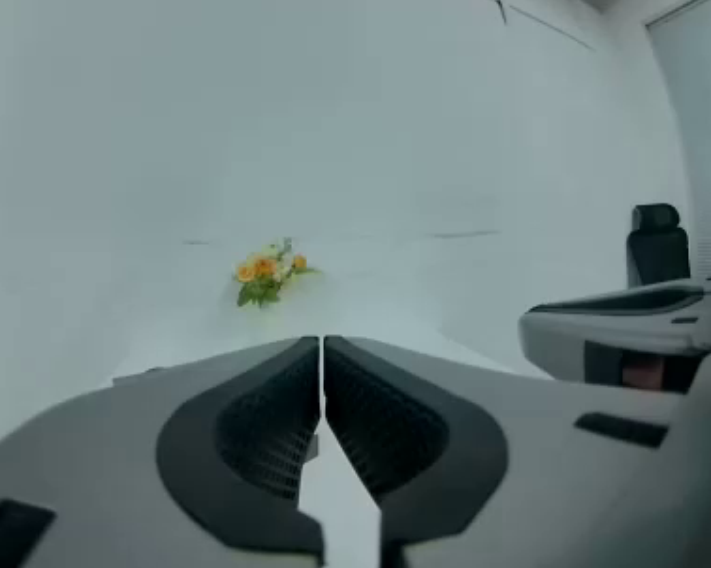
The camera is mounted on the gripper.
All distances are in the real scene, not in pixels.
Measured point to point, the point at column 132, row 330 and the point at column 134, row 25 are 88 centimetres apart.
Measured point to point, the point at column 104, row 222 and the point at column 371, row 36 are 97 centimetres apart.
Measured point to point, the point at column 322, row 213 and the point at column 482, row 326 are 67 centimetres apart.
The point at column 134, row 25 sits 44 centimetres from the camera.
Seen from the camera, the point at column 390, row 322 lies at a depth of 86 centimetres.
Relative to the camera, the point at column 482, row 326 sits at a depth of 98 centimetres.
